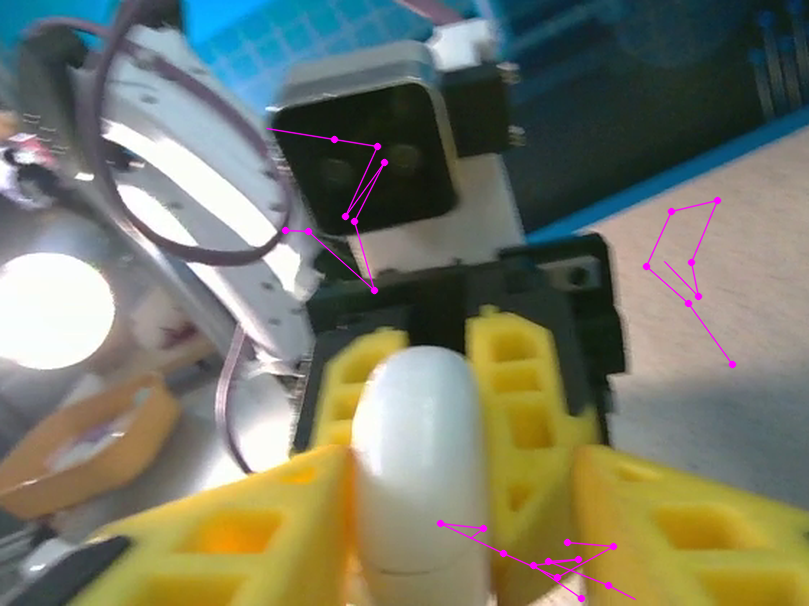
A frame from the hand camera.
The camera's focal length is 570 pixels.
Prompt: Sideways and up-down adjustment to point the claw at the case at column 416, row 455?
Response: Left 0.3 inches and up 0.4 inches.

